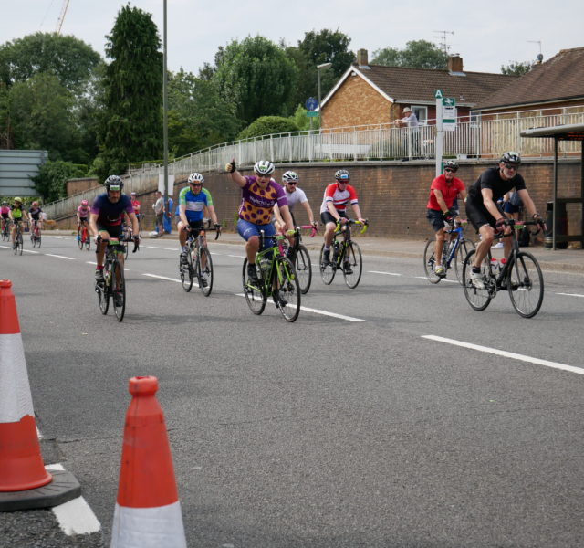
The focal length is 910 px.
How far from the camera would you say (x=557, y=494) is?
4109mm

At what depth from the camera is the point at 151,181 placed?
53.8 metres

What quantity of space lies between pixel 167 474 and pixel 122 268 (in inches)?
322

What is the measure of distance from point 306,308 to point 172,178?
3124 centimetres

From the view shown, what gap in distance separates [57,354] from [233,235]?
3034 centimetres

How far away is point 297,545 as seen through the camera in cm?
355

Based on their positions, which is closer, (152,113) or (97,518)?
(97,518)

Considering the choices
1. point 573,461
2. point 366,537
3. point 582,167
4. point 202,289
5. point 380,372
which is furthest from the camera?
point 582,167

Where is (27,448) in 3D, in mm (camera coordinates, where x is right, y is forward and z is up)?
(-1202, 4152, -795)

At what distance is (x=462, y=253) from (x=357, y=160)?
19780 mm

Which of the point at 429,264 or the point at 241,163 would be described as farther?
the point at 241,163

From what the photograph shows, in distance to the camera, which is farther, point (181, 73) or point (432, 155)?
point (181, 73)

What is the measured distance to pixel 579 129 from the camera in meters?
18.8

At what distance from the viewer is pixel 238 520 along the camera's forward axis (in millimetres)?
3852

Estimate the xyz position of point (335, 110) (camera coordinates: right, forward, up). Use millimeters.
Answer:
(2775, 58406, 10428)

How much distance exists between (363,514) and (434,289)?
10041 millimetres

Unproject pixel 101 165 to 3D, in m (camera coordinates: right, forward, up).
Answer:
(-15.51, 74.38, 8.82)

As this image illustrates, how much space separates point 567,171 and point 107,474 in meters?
20.0

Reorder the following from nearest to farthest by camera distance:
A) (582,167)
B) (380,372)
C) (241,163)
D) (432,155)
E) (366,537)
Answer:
(366,537) < (380,372) < (582,167) < (432,155) < (241,163)

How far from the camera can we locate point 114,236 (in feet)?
38.0

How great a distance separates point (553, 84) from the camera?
130ft

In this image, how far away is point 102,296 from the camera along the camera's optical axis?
11508 mm

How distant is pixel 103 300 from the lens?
11.4 meters
